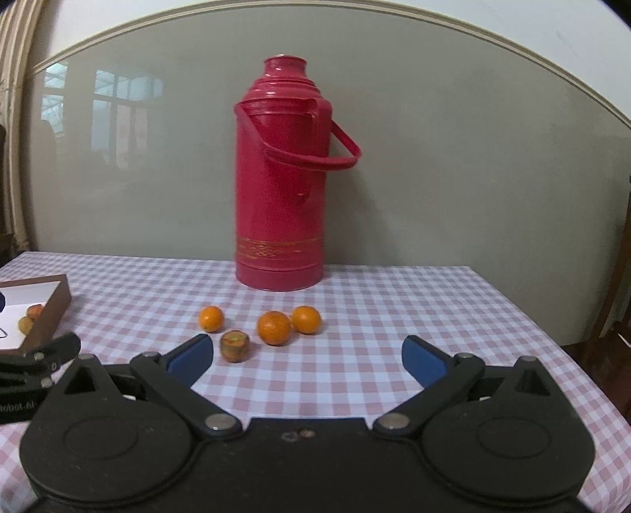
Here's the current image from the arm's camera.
So which is further, the spot at [250, 380] or the checked cloth located at [394, 316]?
=> the checked cloth located at [394, 316]
What's the spatial distance between the spot at [94, 96] and the checked cloth located at [394, 316]?
=> 78.4 centimetres
depth of the spot at [223, 197]
=> 55.7 centimetres
Is the box located at [59, 302] further away from the camera than the spot at [458, 248]? Yes or no?
=> no
How much distance separates the camera from the thermos located at [282, 178]?
=> 39.6 centimetres
